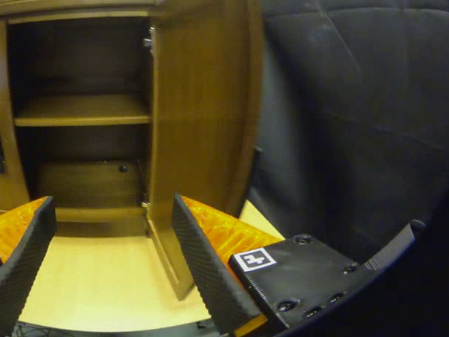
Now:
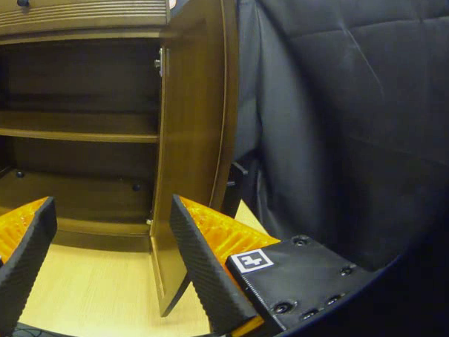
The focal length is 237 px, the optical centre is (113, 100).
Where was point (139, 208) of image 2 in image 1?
[131, 188]
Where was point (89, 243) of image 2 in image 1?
[83, 230]
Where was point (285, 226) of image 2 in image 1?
[269, 202]
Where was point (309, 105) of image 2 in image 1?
[286, 83]
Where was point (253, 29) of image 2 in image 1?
hidden
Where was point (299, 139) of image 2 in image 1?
[278, 115]
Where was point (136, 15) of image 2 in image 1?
out of view
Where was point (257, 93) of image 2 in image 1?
hidden
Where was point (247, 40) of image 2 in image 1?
hidden
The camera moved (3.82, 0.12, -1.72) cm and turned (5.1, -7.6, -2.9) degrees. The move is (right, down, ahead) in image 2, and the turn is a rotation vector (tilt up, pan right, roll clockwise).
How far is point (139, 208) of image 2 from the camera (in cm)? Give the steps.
In image 1: (131, 188)
Lens distortion: too large to triangulate
Depth by eye: about 61.9 cm
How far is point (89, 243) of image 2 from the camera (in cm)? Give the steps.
In image 1: (83, 230)
Lens distortion: too large to triangulate
Depth by eye: about 56.8 cm
